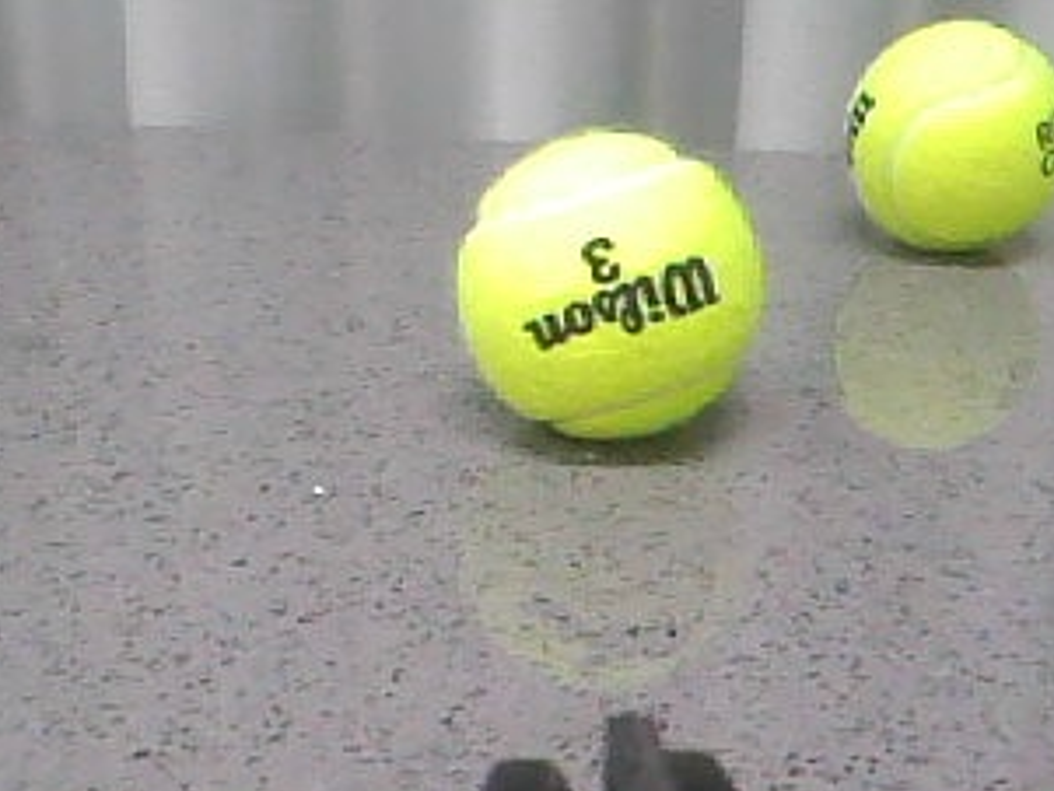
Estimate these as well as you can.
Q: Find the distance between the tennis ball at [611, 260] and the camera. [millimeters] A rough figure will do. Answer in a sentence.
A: That's 358 mm.
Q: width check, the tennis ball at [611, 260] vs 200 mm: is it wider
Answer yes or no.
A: No
